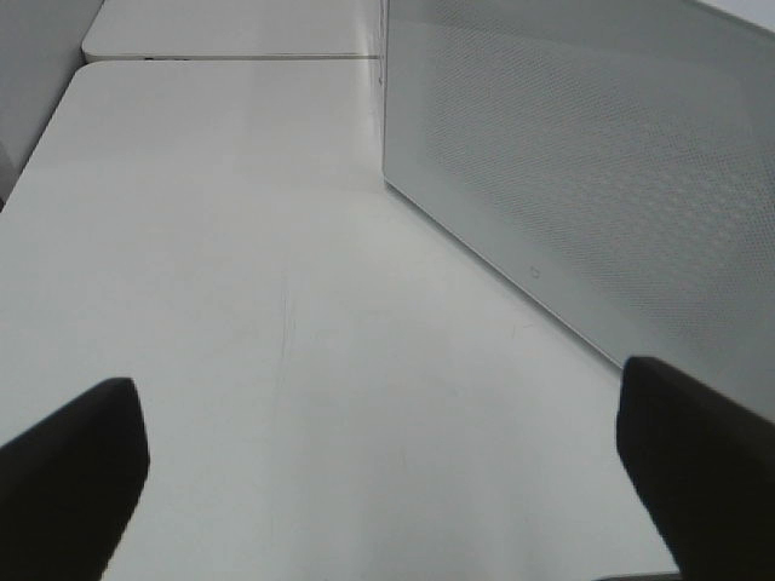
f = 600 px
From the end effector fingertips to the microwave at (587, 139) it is 28.2 centimeters.
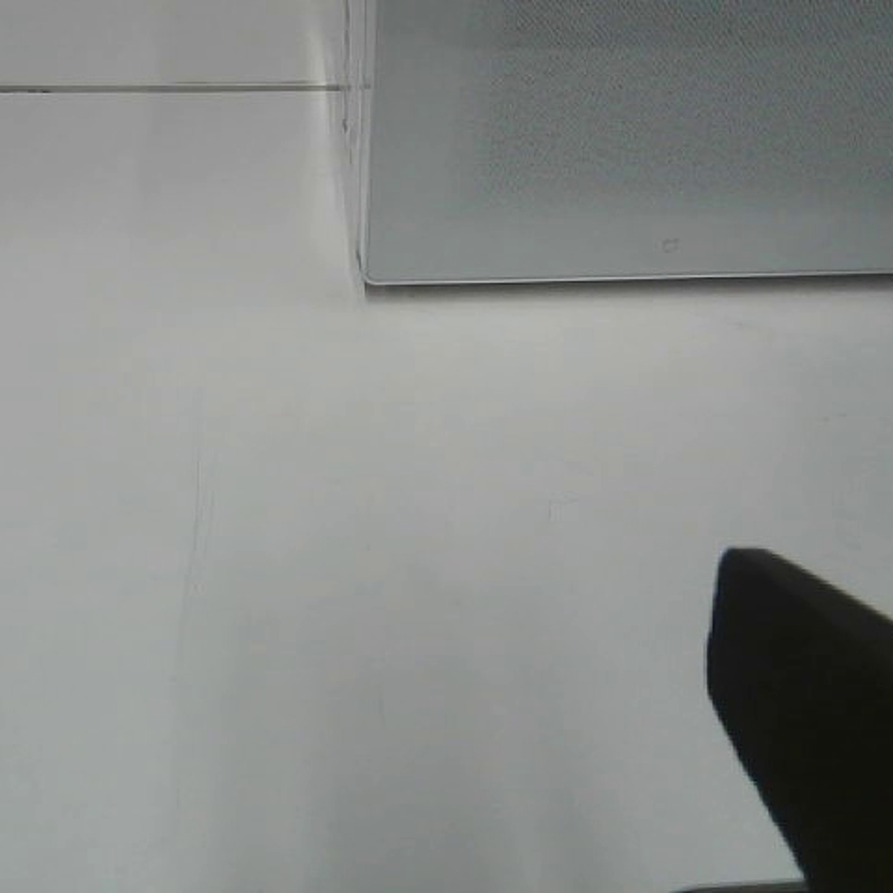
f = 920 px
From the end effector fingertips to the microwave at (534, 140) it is 40.3 centimeters.
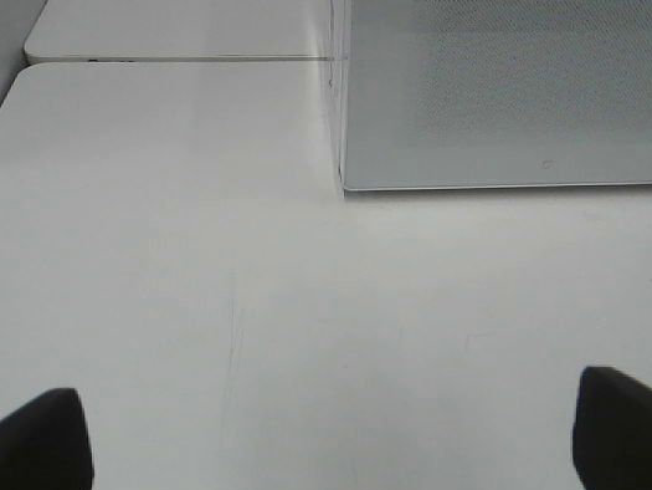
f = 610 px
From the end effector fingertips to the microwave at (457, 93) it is 40.3 centimeters.
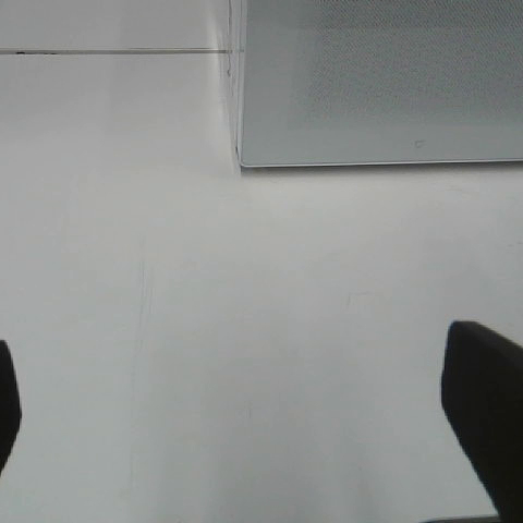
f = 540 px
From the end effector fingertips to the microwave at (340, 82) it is 40.7 centimeters.
